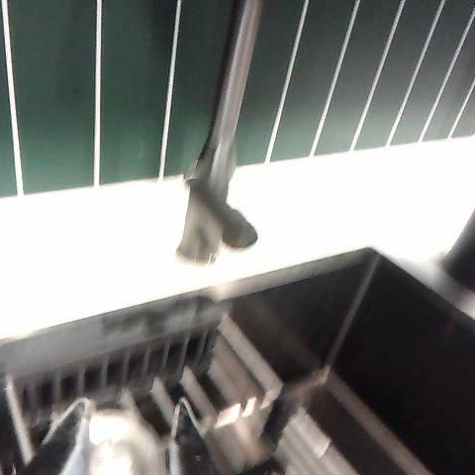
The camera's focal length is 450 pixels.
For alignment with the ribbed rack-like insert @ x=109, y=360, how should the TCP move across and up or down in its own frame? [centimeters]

5.0 cm left, 19.5 cm down.

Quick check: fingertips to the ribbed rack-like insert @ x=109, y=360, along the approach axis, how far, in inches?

8.5 in.

